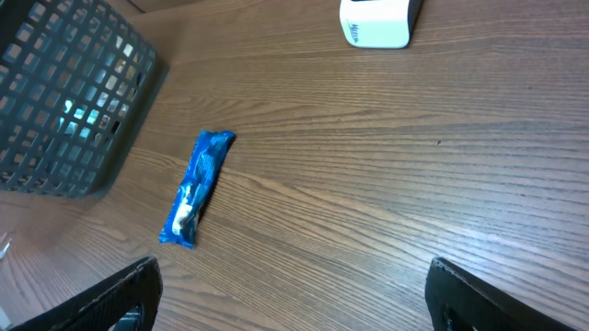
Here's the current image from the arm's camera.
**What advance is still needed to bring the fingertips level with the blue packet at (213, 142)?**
about 37.4 cm

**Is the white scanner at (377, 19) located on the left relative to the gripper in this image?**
no

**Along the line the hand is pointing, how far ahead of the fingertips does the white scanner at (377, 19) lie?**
about 33.3 cm

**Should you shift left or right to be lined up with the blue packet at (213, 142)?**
left

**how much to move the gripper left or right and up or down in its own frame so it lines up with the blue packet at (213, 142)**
12.6 cm left; 9.4 cm down

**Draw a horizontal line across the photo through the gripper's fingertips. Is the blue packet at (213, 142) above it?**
yes

